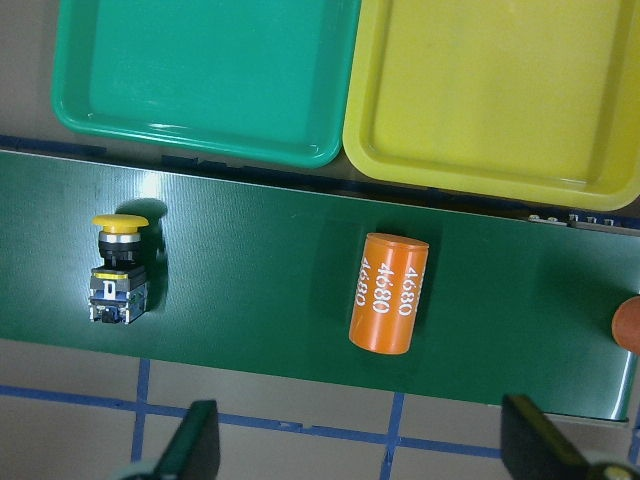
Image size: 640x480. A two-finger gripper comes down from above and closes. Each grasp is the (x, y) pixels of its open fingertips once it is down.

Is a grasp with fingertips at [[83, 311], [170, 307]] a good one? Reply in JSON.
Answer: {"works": true}

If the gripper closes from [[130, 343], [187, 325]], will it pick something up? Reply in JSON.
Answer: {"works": false, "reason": "misses"}

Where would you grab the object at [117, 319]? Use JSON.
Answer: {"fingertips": [[94, 263], [157, 267]]}

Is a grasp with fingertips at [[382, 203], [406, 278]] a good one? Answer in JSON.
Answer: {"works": false, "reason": "finger_hits_object"}

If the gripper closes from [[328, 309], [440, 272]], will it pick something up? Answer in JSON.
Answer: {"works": true}

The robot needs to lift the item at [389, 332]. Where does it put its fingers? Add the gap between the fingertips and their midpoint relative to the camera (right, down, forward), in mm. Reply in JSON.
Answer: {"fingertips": [[341, 282], [428, 296]], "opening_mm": 67, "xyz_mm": [46, 40, 355]}

